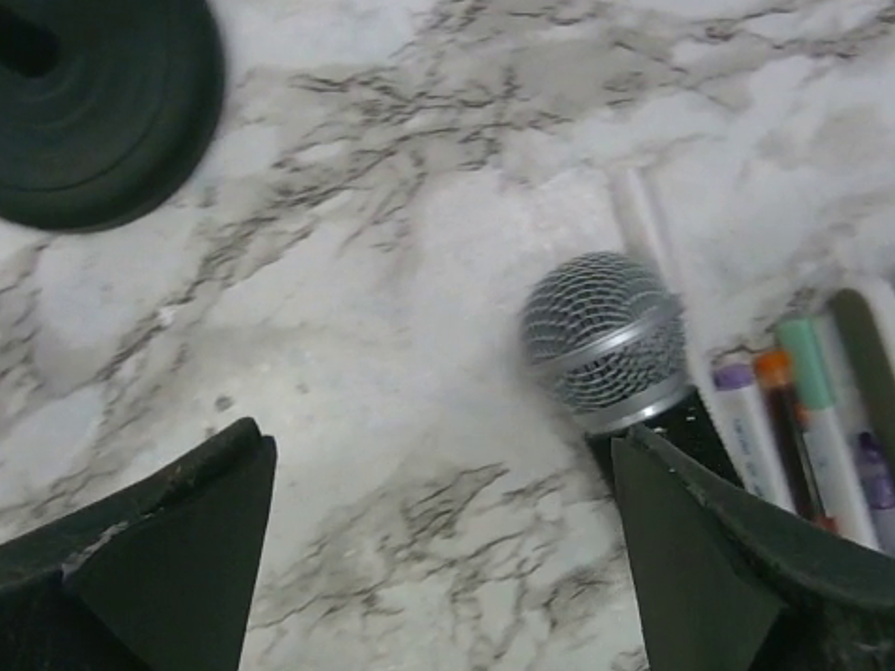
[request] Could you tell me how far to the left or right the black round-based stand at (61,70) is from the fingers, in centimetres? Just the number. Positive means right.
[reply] -12.9
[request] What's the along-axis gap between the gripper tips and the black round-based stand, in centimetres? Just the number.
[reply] 14.6
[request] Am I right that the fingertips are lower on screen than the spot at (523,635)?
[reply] no
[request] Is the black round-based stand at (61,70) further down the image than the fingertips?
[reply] no
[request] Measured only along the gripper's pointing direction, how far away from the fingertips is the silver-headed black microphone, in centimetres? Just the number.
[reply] 5.6
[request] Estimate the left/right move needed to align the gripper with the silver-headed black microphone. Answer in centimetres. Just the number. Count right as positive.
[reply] 4.4
